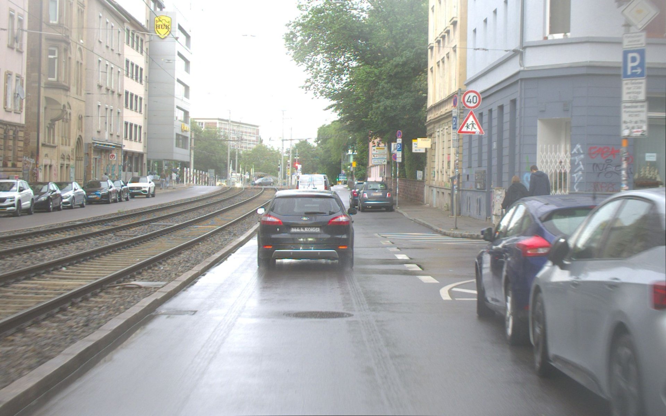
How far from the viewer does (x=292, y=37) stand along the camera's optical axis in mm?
78420

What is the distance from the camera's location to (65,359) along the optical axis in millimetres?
10122

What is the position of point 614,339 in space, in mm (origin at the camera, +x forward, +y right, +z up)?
(7393, 1767, -842)

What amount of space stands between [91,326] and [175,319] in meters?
1.85

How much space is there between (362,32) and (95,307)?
61.4m

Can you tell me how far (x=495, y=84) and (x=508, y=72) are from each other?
3.33 m

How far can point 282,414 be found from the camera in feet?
27.1

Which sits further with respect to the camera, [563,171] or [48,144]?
[48,144]

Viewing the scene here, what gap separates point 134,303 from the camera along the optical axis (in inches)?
595

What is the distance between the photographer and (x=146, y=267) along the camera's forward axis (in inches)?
879

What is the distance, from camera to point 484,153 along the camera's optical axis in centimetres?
4508

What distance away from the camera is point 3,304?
15.1 m

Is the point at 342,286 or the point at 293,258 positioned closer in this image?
the point at 342,286

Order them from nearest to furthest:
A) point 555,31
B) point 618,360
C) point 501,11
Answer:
1. point 618,360
2. point 555,31
3. point 501,11

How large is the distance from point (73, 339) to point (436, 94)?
182 ft

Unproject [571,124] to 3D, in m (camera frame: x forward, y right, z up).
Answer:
(35.10, 7.11, 2.33)

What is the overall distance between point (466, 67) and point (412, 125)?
511 inches

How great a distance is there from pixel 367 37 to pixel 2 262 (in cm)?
5543

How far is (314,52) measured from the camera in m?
73.6

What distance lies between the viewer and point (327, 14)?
252 feet

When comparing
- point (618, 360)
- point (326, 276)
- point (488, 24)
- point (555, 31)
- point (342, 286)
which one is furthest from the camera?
point (488, 24)

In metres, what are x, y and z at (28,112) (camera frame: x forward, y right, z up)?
(65.81, -16.74, 5.01)

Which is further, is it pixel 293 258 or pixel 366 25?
pixel 366 25
